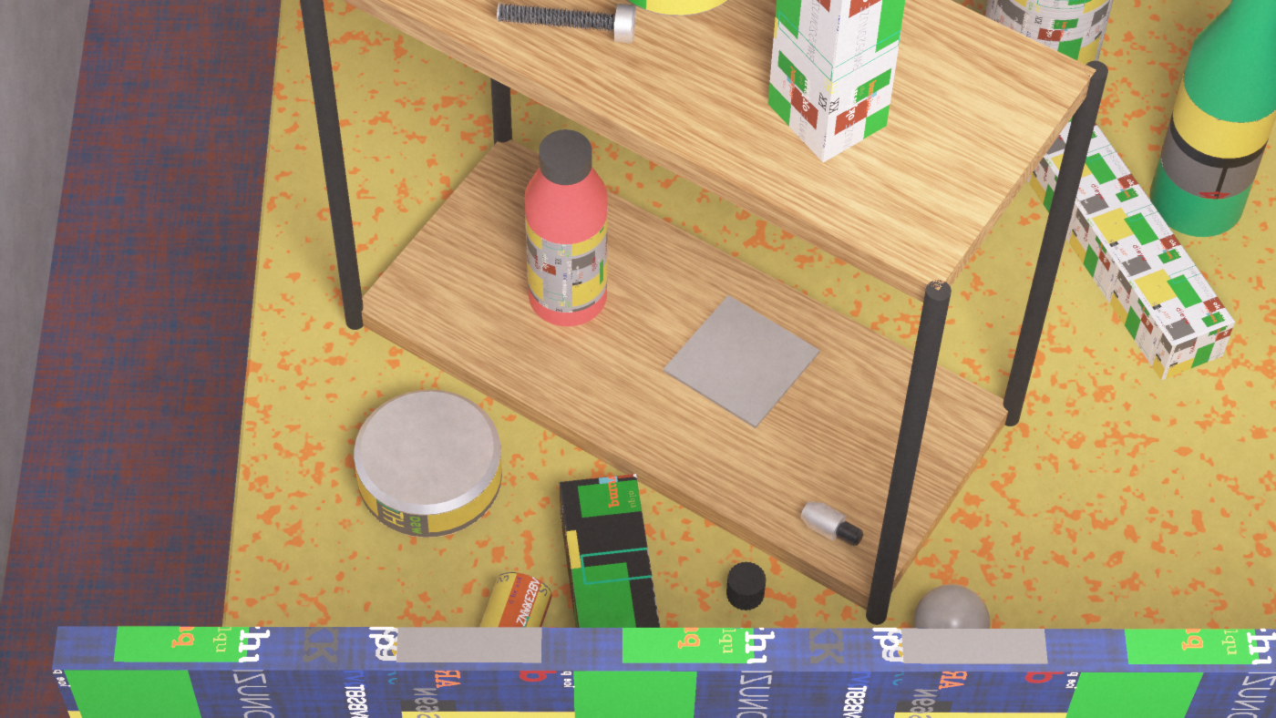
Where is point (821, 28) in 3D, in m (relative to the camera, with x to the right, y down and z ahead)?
(0.084, -0.151, 1.189)

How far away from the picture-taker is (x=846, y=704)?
110.1 centimetres

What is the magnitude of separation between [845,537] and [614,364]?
0.182 meters

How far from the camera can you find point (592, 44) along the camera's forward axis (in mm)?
1297

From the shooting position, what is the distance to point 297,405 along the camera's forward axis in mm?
1562

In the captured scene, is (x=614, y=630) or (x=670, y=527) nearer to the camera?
(x=614, y=630)

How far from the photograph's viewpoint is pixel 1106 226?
5.234ft

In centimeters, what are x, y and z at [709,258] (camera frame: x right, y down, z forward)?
(4.4, -6.2, 160.7)

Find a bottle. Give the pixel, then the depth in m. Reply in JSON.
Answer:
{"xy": [566, 232], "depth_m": 1.497}

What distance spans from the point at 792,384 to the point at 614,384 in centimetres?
10.6

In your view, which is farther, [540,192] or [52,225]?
[52,225]

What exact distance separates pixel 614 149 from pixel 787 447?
0.838 feet

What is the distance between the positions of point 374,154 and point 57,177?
93.4cm

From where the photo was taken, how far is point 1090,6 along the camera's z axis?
62.42 inches

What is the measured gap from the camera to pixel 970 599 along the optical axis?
57.07 inches

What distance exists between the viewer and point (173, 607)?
228.4 cm

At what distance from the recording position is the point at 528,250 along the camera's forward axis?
153.9 cm

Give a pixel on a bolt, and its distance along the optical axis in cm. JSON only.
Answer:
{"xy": [574, 18], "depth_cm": 129.1}

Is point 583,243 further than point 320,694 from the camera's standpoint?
Yes
